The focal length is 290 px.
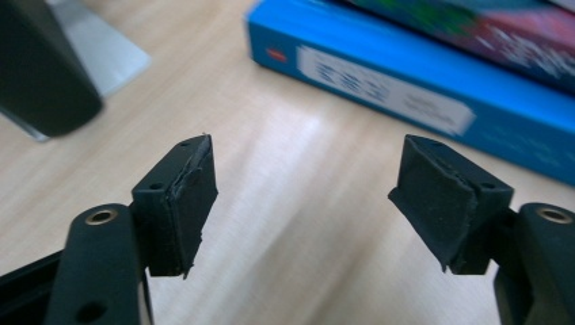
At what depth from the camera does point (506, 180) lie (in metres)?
0.13

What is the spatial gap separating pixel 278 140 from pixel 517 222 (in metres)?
0.11

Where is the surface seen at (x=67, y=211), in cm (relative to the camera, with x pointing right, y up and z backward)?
(-11.1, -2.5, -14.7)

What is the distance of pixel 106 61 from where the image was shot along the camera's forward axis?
199mm

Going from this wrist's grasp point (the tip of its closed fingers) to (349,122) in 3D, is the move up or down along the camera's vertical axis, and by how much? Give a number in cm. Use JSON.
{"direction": "up", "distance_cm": 2.7}

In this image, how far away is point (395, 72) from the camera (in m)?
0.13

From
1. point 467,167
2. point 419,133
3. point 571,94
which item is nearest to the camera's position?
point 467,167

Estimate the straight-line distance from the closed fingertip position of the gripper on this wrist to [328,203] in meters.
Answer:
0.03

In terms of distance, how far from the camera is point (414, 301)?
11.2cm

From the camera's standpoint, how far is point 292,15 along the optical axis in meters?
0.15

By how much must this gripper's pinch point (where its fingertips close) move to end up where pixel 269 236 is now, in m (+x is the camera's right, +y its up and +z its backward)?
(-0.018, -0.026, -0.018)

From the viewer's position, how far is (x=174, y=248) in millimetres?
71

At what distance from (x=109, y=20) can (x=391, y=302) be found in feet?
0.87

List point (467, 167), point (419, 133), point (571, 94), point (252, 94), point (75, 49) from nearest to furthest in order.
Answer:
point (467, 167) → point (571, 94) → point (419, 133) → point (252, 94) → point (75, 49)

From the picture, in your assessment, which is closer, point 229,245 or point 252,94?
point 229,245

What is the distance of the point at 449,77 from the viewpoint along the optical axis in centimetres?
12.3

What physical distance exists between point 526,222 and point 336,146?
0.09 meters

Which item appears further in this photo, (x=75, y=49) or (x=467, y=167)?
(x=75, y=49)

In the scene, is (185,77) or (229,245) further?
(185,77)

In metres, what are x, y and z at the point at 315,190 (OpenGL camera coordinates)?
(0.014, -0.013, -0.138)

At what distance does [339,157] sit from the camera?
0.474ft

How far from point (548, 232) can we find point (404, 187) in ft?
0.13

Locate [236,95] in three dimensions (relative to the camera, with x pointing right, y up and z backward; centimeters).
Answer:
(-2.9, 3.9, -17.2)

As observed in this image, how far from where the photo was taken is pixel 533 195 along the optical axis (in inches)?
4.93

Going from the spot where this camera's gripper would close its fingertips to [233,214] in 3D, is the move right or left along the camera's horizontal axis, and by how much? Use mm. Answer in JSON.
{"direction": "left", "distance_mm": 35}

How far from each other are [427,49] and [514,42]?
0.03m

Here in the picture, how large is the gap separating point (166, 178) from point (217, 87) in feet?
0.38
